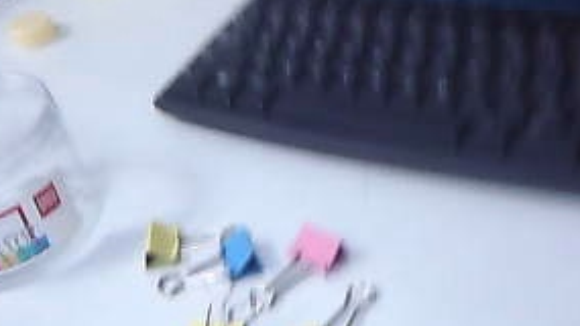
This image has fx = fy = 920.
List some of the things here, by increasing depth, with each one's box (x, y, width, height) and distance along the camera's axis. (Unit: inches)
pink binder clip: [248, 222, 96, 94]; 16.5 in
blue binder clip: [157, 226, 103, 71]; 16.8 in
yellow binder clip: [144, 222, 76, 47]; 17.6 in
beige round object: [10, 12, 49, 37]; 25.7 in

